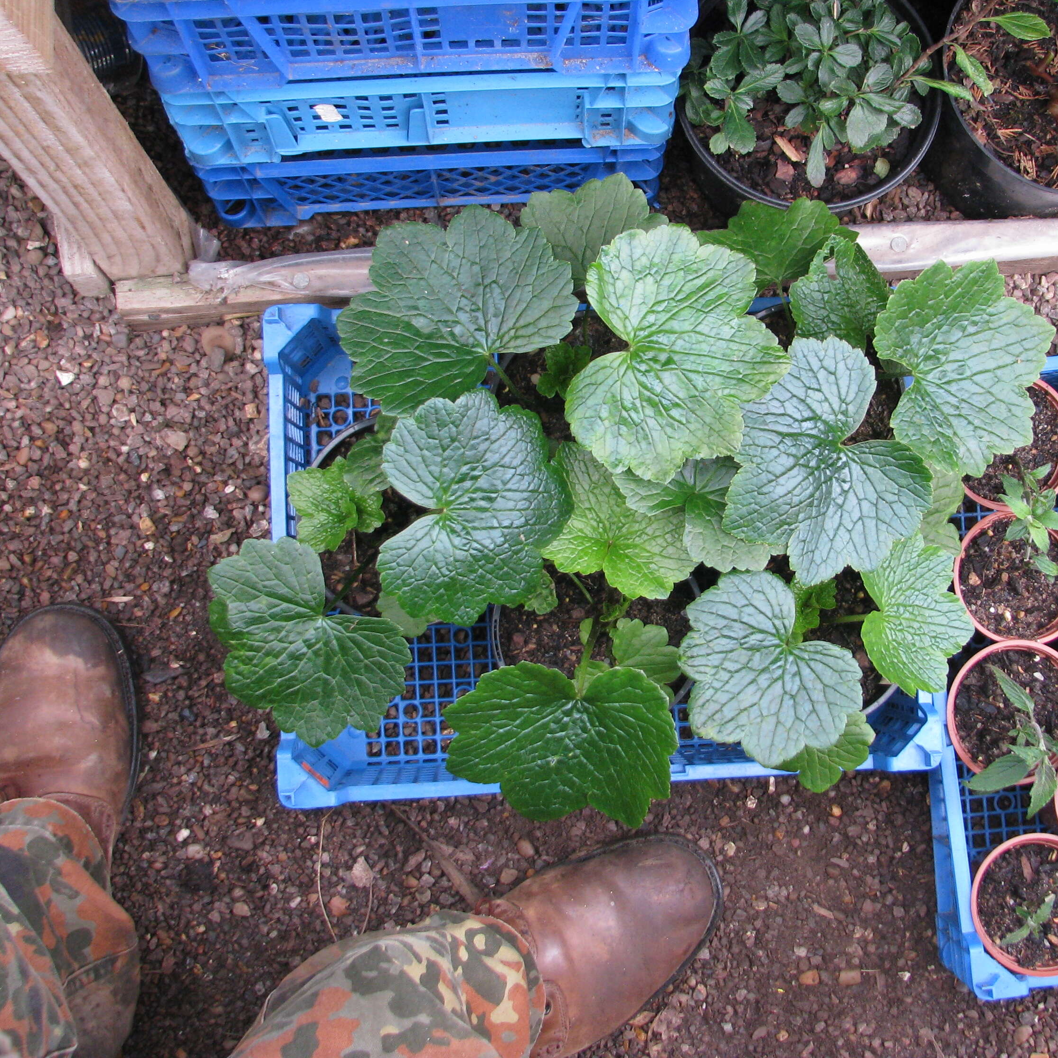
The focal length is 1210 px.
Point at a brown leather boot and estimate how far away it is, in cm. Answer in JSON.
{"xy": [55, 723], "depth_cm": 83.3}
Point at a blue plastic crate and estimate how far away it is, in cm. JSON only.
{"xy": [445, 646], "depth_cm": 79.9}
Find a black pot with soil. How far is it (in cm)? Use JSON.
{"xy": [1053, 102], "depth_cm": 86.9}
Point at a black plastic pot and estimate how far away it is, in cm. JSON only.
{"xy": [981, 164], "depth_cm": 86.9}
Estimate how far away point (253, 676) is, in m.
0.662
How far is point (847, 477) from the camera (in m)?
0.638
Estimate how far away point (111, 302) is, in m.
0.899
